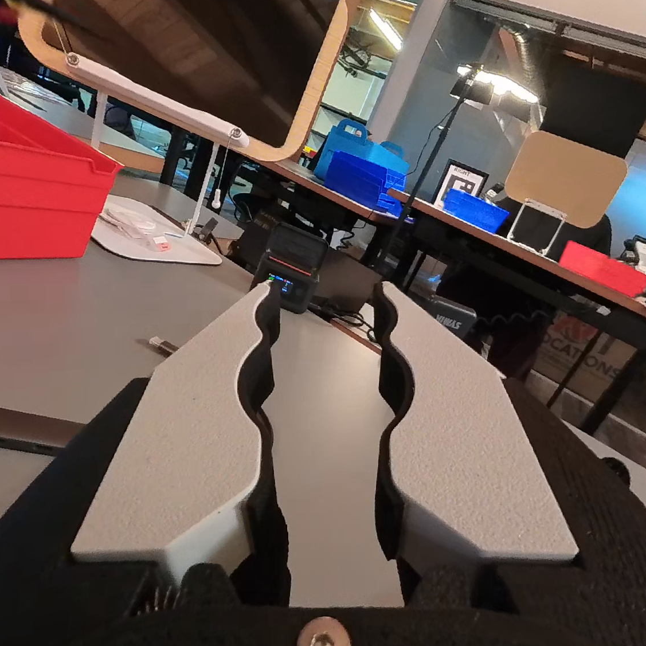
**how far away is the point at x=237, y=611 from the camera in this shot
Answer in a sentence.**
The camera's distance to the point at x=237, y=611 comes out to 0.05 metres.

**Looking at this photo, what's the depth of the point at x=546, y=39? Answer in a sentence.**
In camera coordinates, the point at x=546, y=39 has a depth of 3.56 metres.

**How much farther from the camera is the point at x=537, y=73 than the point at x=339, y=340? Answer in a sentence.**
The point at x=537, y=73 is more remote from the camera than the point at x=339, y=340 by 3.05 metres.

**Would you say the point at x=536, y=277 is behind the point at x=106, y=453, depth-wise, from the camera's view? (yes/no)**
Yes.

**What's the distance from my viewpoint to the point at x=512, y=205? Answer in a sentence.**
Measured from the camera, the point at x=512, y=205 is 1.92 metres away.

